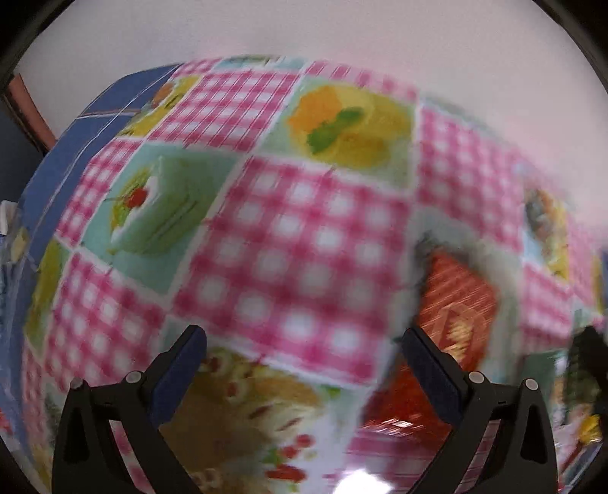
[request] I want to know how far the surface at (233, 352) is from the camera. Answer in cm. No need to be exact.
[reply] It's about 11 centimetres away.
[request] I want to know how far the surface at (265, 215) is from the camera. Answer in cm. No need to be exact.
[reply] It's about 14 centimetres away.
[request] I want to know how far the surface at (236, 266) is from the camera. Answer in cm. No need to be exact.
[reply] It's about 13 centimetres away.
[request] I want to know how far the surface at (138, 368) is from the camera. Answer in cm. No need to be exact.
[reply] It's about 11 centimetres away.
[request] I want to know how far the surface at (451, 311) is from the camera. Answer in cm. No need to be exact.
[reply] It's about 11 centimetres away.
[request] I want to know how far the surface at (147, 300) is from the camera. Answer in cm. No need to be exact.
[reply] It's about 12 centimetres away.
